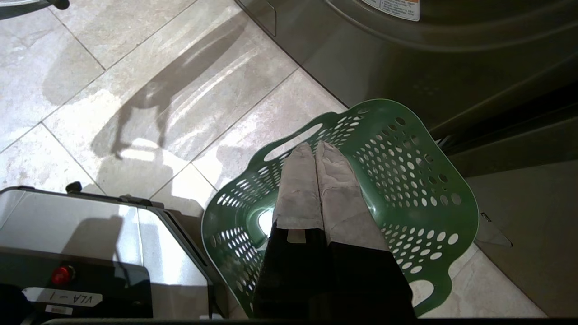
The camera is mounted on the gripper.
point-to-point distance the basket at [385, 196]–point [40, 153]: 0.849 m
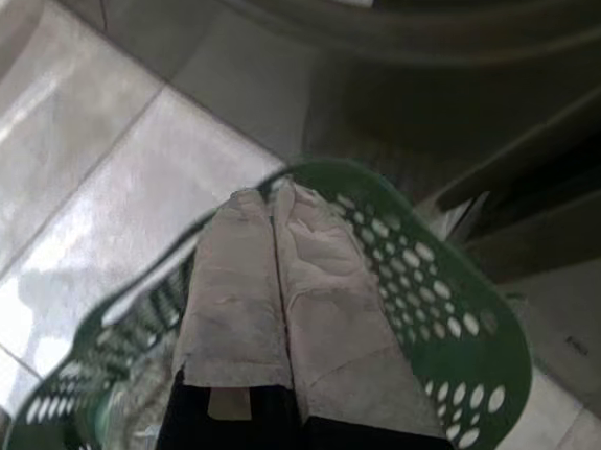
point-to-point distance point [103, 27]–point [587, 411]: 0.771 m
